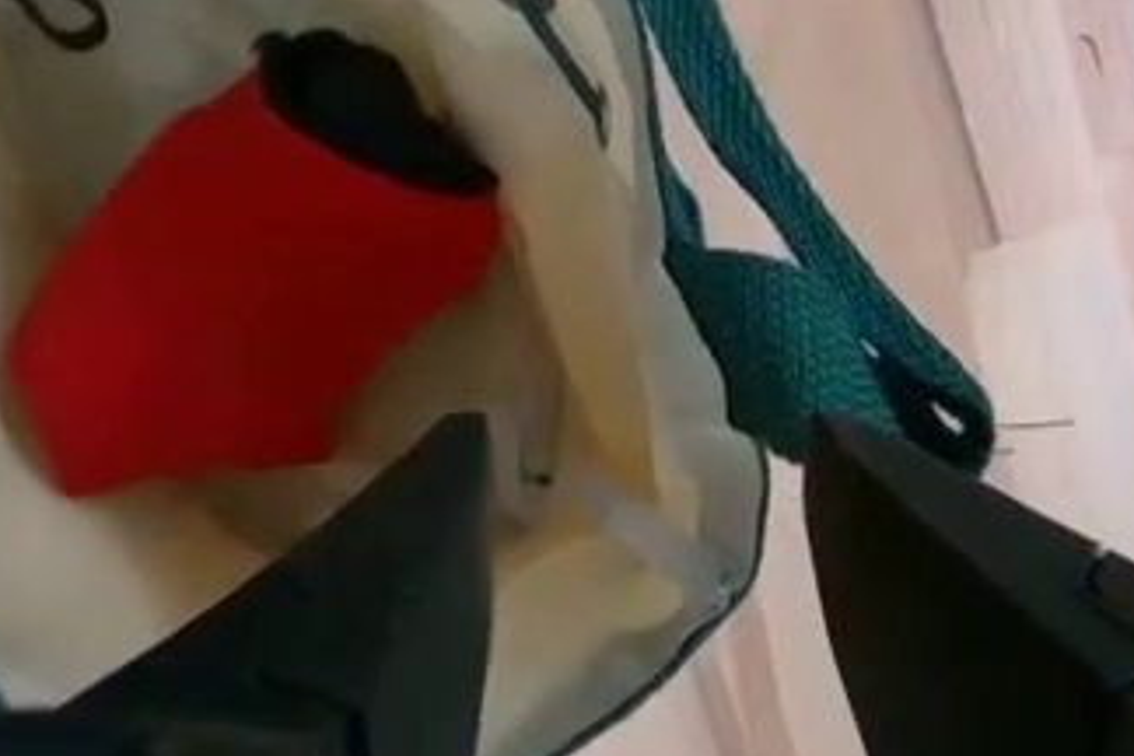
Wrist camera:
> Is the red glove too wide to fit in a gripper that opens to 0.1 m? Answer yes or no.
no
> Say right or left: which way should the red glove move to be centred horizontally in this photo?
right
